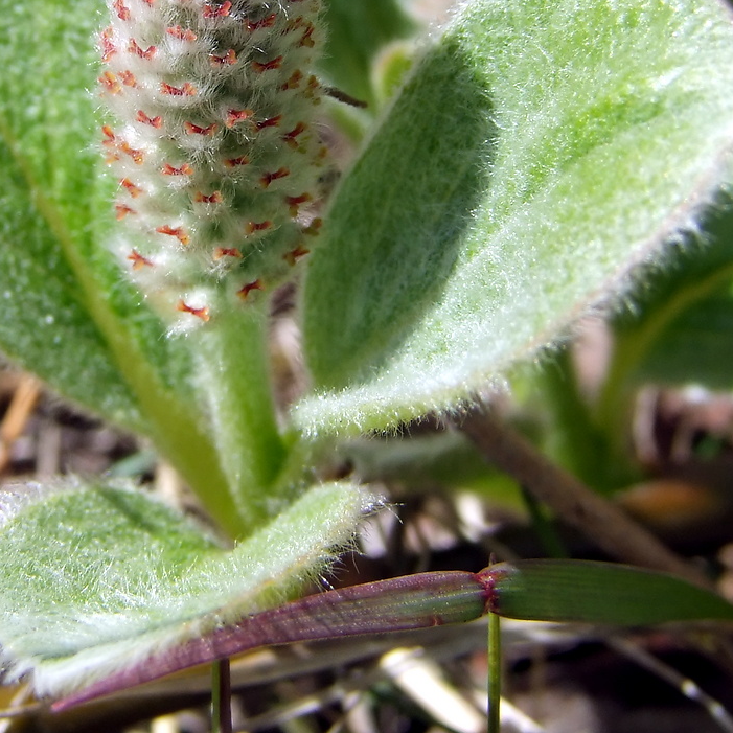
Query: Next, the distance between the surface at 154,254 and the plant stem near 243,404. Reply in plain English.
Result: approx 1.1 centimeters
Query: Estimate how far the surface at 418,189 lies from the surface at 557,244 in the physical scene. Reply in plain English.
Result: About 1.2 centimeters.
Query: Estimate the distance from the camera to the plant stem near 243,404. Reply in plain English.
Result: 11.8 centimeters, roughly.
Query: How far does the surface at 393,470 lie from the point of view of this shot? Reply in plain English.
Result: 12.6 centimeters.
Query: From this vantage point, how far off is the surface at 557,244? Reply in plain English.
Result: It's roughly 10.0 centimeters from the lens.
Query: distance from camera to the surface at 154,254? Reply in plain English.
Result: I'd estimate 11.2 centimeters.
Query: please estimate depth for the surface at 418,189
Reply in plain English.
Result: It's about 11.0 centimeters away.
